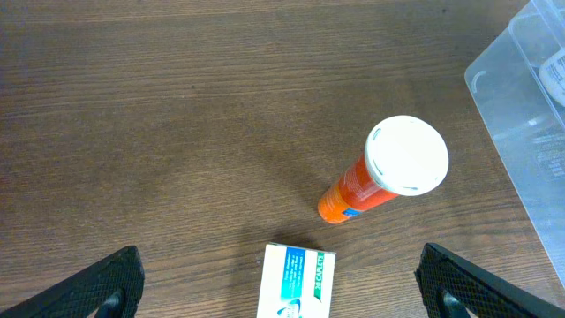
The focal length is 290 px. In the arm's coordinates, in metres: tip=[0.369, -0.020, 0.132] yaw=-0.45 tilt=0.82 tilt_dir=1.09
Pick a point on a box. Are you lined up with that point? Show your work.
Box: pixel (297, 281)
Going straight down, the gripper lands at: (276, 264)
Error right in the image ≈ 0.014 m
Error up in the image ≈ -0.011 m
Image right, in the arm's axes = (cos(yaw), sin(yaw)) = (cos(-0.45), sin(-0.45)) = (0.900, -0.435)
Image up, in the arm's axes = (-sin(yaw), cos(yaw)) = (0.435, 0.900)
Move = error right × image right + error up × image up = 0.014 × (0.900, -0.435) + (-0.011) × (0.435, 0.900) = (0.008, -0.016) m
New position = tip + move = (0.369, -0.020) + (0.008, -0.016) = (0.377, -0.036) m
Distance to move = √(0.008² + (-0.016)²) = 0.018 m
Lined up (within 0.02 m)? 0.018 < 0.02, so yes
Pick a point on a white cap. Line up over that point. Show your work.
White cap: pixel (407, 158)
Going straight down, the gripper lands at: (276, 264)
Error right in the image ≈ 0.051 m
Error up in the image ≈ 0.040 m
Image right, in the arm's axes = (cos(yaw), sin(yaw)) = (cos(-0.45), sin(-0.45)) = (0.900, -0.435)
Image up, in the arm's axes = (-sin(yaw), cos(yaw)) = (0.435, 0.900)
Move = error right × image right + error up × image up = 0.051 × (0.900, -0.435) + 0.040 × (0.435, 0.900) = (0.063, 0.014) m
New position = tip + move = (0.369, -0.020) + (0.063, 0.014) = (0.432, -0.006) m
Distance to move = √(0.063² + 0.014²) = 0.065 m
Lined up already (within 0.02 m)? 0.065 ≥ 0.02, so no
